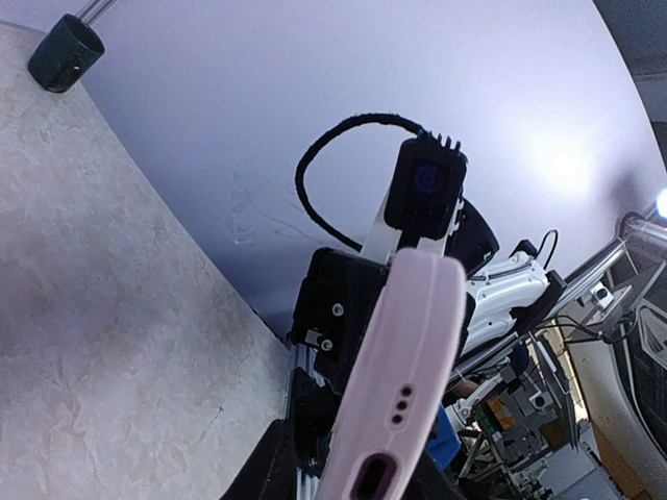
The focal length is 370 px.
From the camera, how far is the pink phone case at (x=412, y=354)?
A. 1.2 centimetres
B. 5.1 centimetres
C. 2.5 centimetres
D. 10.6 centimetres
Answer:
B. 5.1 centimetres
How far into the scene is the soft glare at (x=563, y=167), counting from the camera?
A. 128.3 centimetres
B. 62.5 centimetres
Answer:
B. 62.5 centimetres
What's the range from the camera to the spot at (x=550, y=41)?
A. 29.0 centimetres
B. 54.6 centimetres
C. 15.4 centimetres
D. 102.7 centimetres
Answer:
B. 54.6 centimetres
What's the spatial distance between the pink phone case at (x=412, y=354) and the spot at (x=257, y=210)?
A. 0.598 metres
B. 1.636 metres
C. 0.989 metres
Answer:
A. 0.598 metres
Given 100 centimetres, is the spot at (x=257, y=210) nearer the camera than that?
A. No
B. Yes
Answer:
B. Yes
